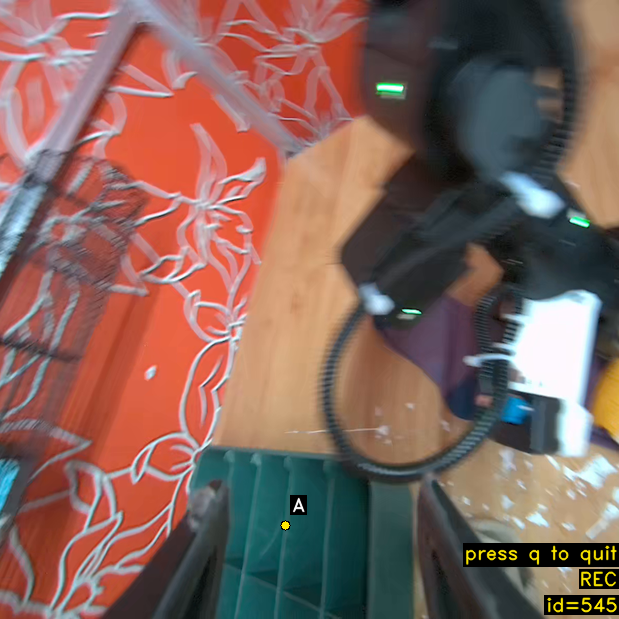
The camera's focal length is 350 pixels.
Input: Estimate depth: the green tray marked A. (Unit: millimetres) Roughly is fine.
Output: The distance between the lens and the green tray marked A is 374 millimetres.
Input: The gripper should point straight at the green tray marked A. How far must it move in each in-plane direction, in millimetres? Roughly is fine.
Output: In the wrist camera view, aligning the jaws with the green tray marked A takes a move of 31 millimetres left and 284 millimetres down.
